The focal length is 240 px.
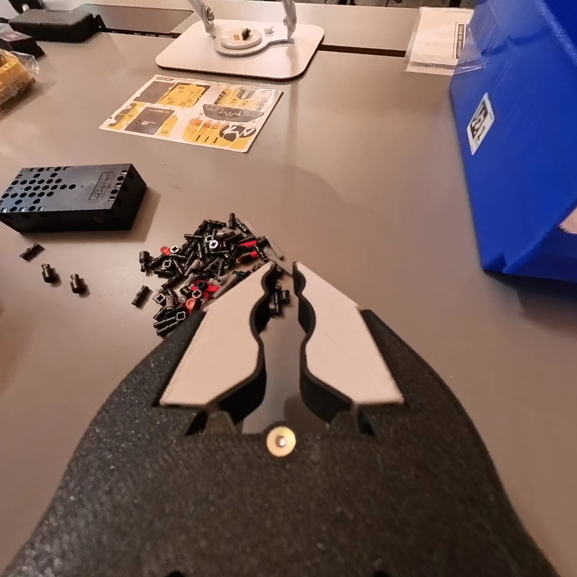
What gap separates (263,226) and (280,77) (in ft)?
0.807

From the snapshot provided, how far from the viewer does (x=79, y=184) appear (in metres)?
0.209

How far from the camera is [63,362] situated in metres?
0.165

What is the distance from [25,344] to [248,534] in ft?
0.729

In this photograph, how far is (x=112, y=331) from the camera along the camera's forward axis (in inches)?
6.82

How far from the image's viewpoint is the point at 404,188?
0.733 ft

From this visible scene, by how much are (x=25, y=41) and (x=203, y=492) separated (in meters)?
0.649

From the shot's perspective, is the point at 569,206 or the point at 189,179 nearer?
the point at 569,206

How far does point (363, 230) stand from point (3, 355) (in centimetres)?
28.1

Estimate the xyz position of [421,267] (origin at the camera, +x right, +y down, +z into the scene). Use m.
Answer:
(0.101, -0.016, 0.185)

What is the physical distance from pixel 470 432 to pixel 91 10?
0.826m

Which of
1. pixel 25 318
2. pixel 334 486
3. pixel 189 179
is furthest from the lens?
pixel 189 179

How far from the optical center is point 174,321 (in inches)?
6.72

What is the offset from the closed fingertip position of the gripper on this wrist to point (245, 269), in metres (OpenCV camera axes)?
(-0.034, -0.001, 0.039)

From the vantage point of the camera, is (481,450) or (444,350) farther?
(444,350)

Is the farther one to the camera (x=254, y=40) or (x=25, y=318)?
(x=254, y=40)

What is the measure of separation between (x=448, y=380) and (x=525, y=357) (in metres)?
0.053

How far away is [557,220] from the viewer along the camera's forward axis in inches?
4.60

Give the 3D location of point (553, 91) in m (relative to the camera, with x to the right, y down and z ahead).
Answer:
(0.140, -0.105, 0.128)

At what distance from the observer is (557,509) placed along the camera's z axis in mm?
120

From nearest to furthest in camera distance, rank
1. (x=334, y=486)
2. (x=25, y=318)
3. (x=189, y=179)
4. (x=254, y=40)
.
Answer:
(x=334, y=486) < (x=25, y=318) < (x=189, y=179) < (x=254, y=40)

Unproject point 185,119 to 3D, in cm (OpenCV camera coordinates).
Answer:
(-12.4, -20.3, 29.0)

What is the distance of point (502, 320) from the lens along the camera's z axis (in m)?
0.164

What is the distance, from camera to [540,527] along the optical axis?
0.385 ft

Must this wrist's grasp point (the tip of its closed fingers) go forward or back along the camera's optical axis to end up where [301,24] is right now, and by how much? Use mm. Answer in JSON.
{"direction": "forward", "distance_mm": 245}

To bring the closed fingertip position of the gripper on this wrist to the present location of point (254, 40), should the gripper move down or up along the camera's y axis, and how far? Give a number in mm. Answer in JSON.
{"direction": "up", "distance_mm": 344}

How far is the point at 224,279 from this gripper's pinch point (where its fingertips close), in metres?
0.053
